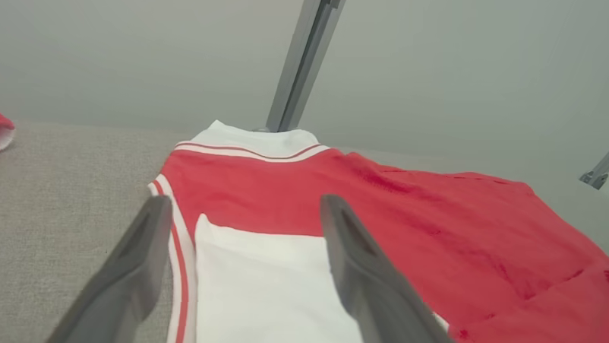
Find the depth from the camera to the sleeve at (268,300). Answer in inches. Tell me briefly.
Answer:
Maybe 7.6 inches.
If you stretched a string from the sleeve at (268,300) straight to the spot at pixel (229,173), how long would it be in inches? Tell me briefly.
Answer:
About 5.0 inches apart.
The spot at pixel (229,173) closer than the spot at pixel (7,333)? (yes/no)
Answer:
no
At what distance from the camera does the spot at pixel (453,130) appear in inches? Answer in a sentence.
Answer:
I'd say 34.3 inches.
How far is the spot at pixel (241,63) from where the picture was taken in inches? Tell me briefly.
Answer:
23.8 inches.
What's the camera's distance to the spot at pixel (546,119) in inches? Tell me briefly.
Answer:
Close to 37.7 inches.
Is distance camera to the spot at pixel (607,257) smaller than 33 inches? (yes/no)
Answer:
yes
